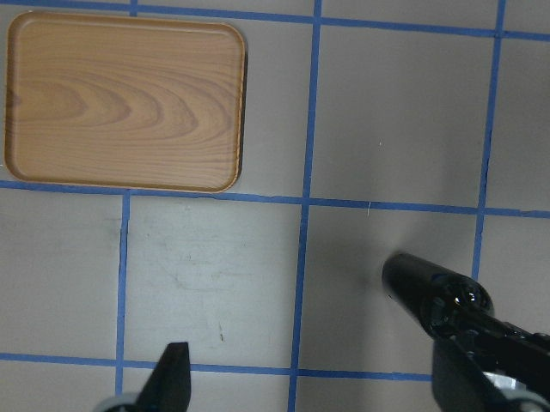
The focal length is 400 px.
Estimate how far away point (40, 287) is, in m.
0.542
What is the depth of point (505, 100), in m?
0.539
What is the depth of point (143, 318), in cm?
54.7
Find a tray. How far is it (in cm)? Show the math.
Position in the image: (123, 102)
Opposite edges: (6, 95), (242, 109)
Span in pixels = sqrt((242 - 6)**2 + (109 - 95)**2) = 236 px
Real span ~ 31.2 cm
Depth = focal length * real span / span in pixels = 400 * 31.2 / 236 = 52.9 cm
